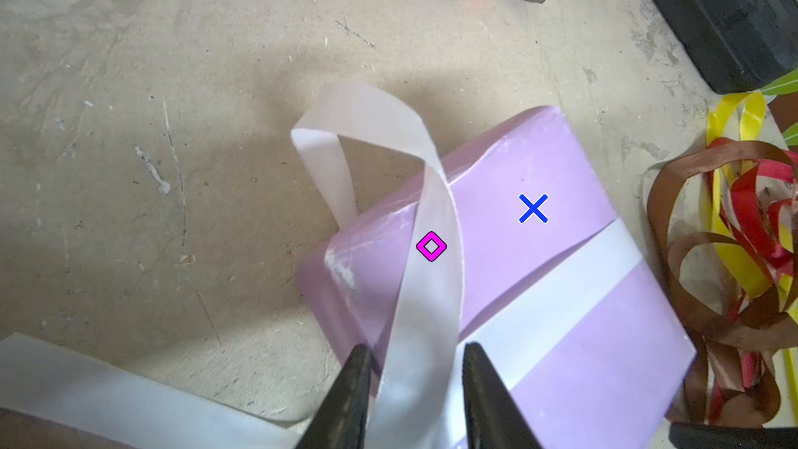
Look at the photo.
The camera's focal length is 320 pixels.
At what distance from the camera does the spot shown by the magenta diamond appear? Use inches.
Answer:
4.2 inches.
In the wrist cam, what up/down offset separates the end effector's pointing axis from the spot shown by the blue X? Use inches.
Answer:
Up: 0.8 inches.
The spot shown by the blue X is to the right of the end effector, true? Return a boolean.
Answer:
True
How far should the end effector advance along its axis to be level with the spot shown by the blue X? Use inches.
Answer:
2.0 inches.
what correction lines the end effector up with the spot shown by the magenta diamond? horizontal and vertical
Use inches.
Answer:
Right: 0.1 inches / up: 0.9 inches.
